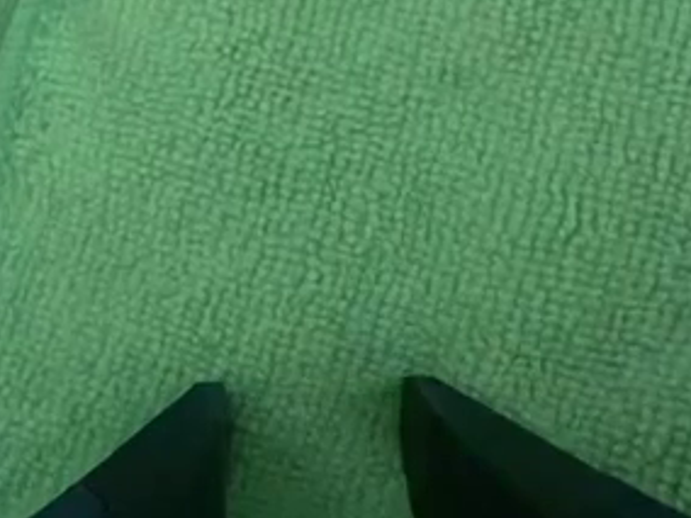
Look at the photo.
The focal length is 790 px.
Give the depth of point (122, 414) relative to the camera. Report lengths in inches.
4.9
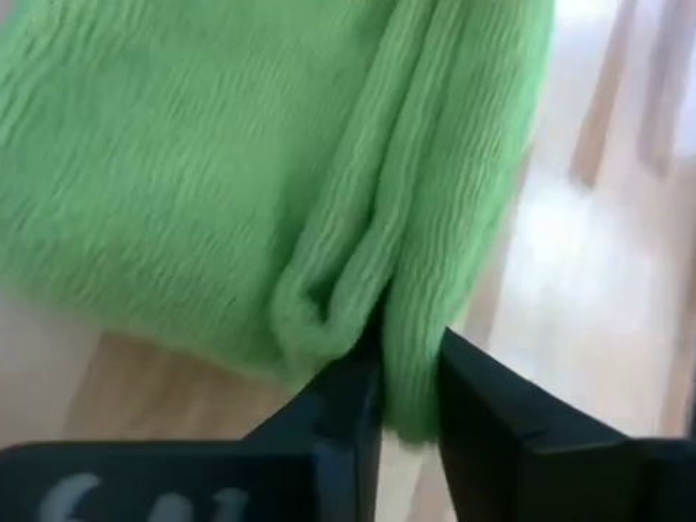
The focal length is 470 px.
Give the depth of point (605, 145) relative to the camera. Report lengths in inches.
7.0
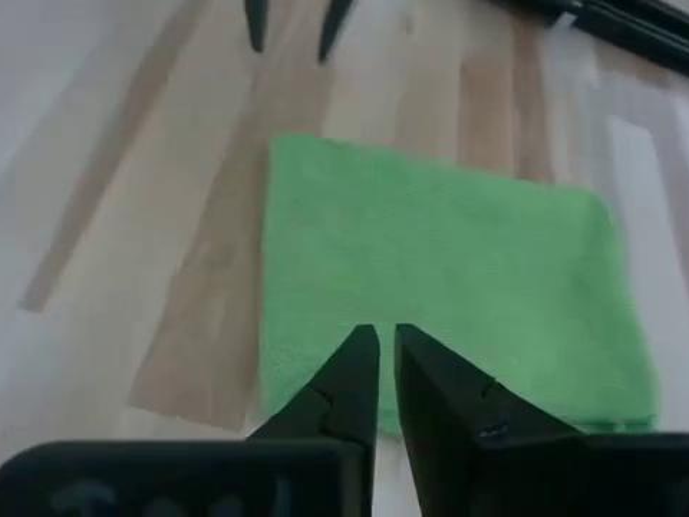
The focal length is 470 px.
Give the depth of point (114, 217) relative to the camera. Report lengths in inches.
8.4
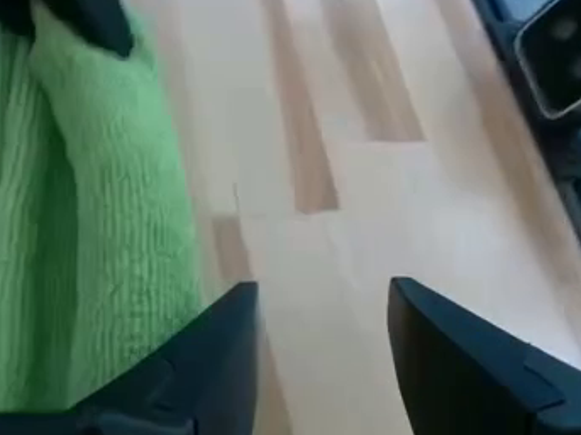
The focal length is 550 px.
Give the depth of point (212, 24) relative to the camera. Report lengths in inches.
8.1
